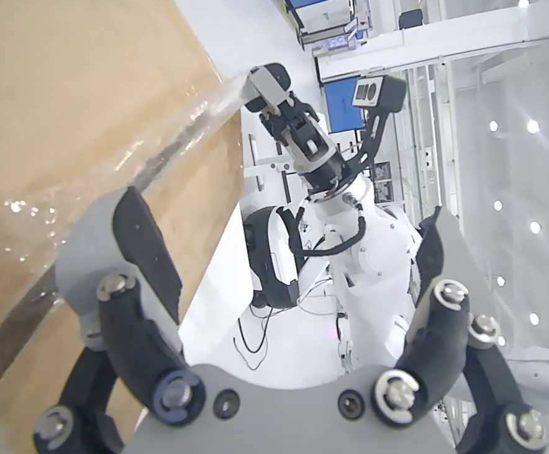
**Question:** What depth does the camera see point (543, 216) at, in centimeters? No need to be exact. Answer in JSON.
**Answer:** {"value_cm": 524}

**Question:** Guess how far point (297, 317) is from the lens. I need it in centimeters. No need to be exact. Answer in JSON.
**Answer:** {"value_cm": 340}

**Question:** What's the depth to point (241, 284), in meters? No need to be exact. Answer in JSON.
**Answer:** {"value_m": 0.72}

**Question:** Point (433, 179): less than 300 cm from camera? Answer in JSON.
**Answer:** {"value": false}

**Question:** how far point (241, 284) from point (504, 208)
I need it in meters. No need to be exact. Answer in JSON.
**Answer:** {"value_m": 7.19}

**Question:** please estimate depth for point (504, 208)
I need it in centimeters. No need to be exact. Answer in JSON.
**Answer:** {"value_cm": 591}

